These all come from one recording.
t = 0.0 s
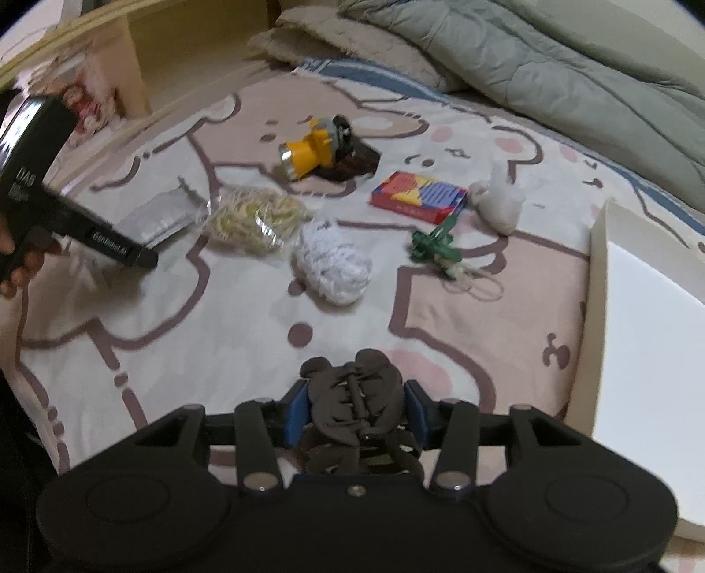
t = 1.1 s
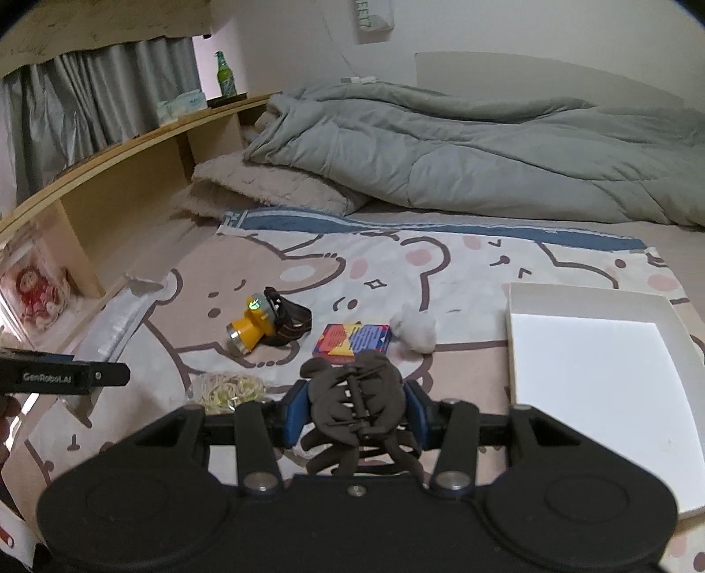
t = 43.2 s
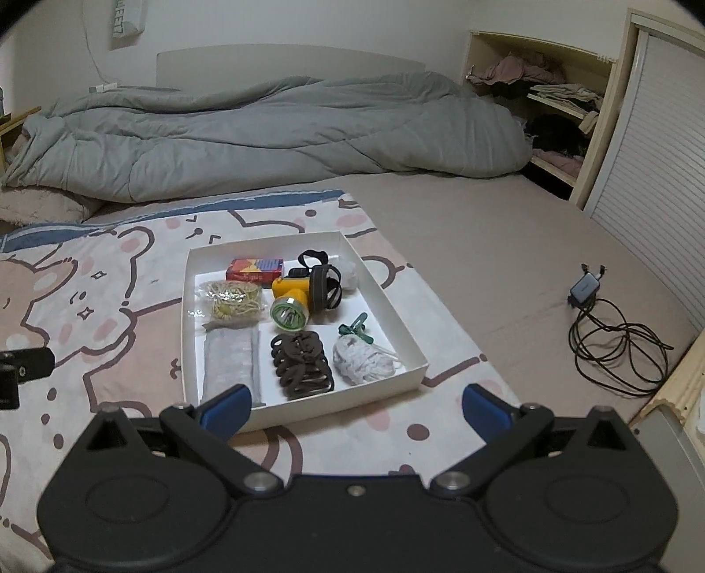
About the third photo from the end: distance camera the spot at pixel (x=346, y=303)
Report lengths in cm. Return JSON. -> {"result_cm": 25.8}
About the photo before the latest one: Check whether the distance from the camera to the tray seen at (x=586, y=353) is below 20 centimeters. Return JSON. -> {"result": false}
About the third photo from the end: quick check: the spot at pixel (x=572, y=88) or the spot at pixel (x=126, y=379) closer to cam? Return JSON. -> {"result": "spot at pixel (x=126, y=379)"}
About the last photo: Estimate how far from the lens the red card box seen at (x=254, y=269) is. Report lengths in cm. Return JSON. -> {"result_cm": 49.7}
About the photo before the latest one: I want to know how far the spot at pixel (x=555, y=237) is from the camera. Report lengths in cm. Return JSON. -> {"result_cm": 56.8}
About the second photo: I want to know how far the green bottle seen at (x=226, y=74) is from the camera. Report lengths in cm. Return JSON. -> {"result_cm": 102.5}
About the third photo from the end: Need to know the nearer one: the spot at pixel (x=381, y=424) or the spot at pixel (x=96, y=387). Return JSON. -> {"result": "spot at pixel (x=381, y=424)"}
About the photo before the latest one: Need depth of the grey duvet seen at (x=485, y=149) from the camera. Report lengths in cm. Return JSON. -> {"result_cm": 70.8}
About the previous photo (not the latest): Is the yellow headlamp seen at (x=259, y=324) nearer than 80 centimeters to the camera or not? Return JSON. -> {"result": true}
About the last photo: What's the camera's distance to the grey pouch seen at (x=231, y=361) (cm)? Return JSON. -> {"result_cm": 36.9}
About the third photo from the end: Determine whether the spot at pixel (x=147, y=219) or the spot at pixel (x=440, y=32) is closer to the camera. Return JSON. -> {"result": "spot at pixel (x=147, y=219)"}
